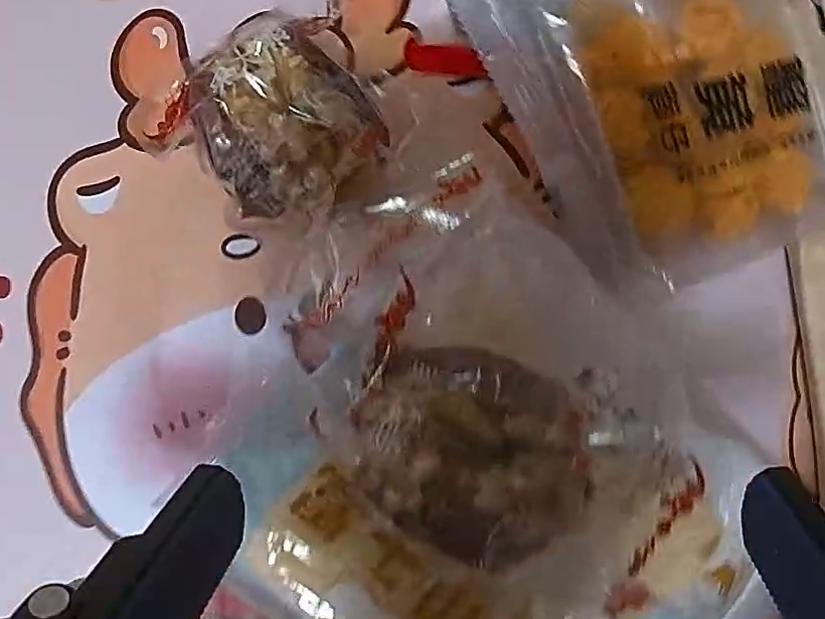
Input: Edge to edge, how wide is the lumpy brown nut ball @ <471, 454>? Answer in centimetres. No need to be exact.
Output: Looks like 6 centimetres.
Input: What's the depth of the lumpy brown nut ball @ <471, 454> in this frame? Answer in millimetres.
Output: About 144 millimetres from the camera.
